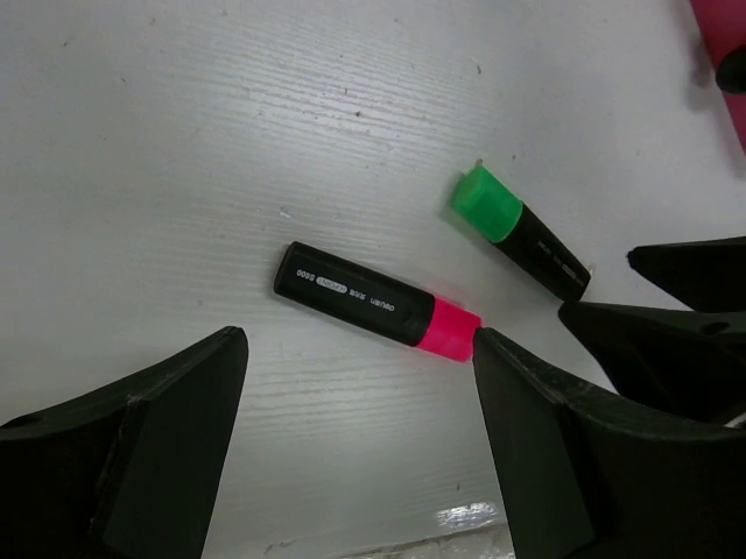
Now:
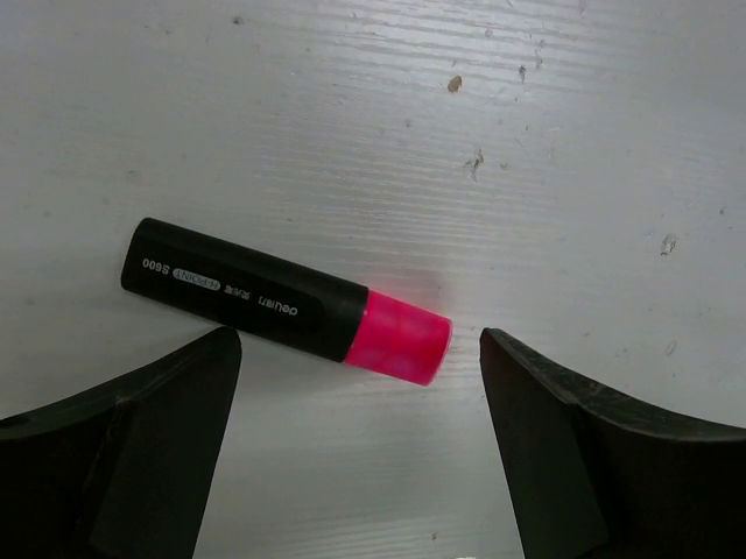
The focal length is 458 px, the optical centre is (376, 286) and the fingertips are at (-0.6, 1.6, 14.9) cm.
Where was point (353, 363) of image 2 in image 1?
[423, 348]
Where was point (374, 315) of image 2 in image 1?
[438, 312]
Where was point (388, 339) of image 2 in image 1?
[446, 329]
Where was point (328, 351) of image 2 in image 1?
[408, 338]
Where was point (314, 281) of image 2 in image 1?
[402, 289]
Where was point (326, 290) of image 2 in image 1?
[410, 295]
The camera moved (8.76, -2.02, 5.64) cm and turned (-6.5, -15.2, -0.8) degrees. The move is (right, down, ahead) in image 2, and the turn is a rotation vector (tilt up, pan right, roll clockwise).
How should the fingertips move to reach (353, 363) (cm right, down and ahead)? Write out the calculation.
Match in image 1: (423, 348)
Lens distortion: small
Corrected for the turn = (423, 348) rotated by (6.5, 15.2, 0.8) degrees = (551, 299)
Shift in x = 551 - 353 = 198 px
Pixels from centre = 551 - 376 = 175 px
Depth = (focal length * move right - pixels from centre * move ahead) / shift = (458 * 8.76 - 175 * 5.64) / 198 = (4012.08 - 987) / 198 = 3025.08 / 198 = 15.3 cm
Right of the camera = (x - centre x) * depth / focal length = (353 - 376) * 15.3 / 458 = -0.8 cm
Down from the camera = (y - centre y) * depth / focal length = (363 - 286) * 15.3 / 458 = 2.6 cm
From the fingertips = (right, down, depth) - fingertips = (-0.8, 2.6, 15.3) - (-0.6, 1.6, 14.9) = (-0.2, 1.0, 0.4) cm
Between the fingers? yes
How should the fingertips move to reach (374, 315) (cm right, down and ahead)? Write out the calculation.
Match in image 1: (438, 312)
Lens distortion: small
Corrected for the turn = (438, 312) rotated by (6.5, 15.2, 0.8) degrees = (570, 261)
Shift in x = 570 - 374 = 196 px
Pixels from centre = 570 - 376 = 194 px
Depth = (focal length * move right - pixels from centre * move ahead) / shift = (458 * 8.76 - 194 * 5.64) / 196 = (4012.08 - 1094.16) / 196 = 2917.92 / 196 = 14.9 cm
Right of the camera = (x - centre x) * depth / focal length = (374 - 376) * 14.9 / 458 = -0.1 cm
Down from the camera = (y - centre y) * depth / focal length = (315 - 286) * 14.9 / 458 = 0.9 cm
From the fingertips = (right, down, depth) - fingertips = (-0.1, 0.9, 14.9) - (-0.6, 1.6, 14.9) = (0.5, -0.7, 0.0) cm
Between the fingers? yes
